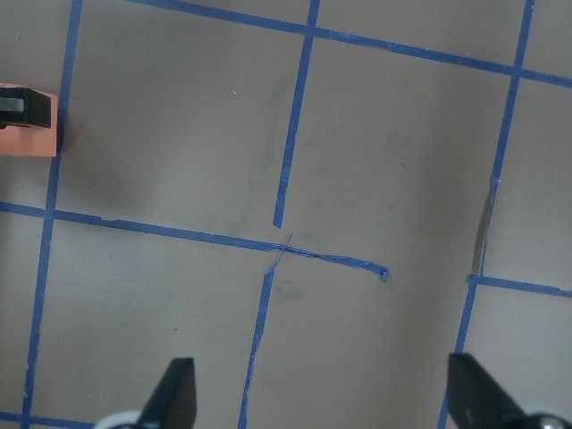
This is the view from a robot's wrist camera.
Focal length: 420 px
The orange block located at x=19, y=140 is the target. How far do I shift sideways and vertically to align (cm)? Digits only. Count right and down as positive.

(-28.3, -10.3)

In the direction the gripper is pointing, how far off is the orange block located at x=19, y=140 (cm)? Digits only.

26.8

